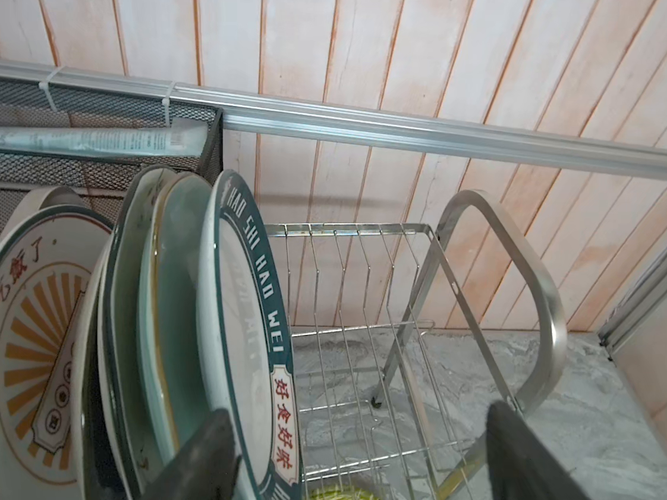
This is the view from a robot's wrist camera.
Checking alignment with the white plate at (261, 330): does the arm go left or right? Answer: left
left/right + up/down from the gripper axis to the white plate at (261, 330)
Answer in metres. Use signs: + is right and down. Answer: -0.074, 0.140
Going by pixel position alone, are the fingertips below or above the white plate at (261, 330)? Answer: below
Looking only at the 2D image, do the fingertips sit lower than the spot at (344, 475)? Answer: no
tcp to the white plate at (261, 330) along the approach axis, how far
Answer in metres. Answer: 0.178
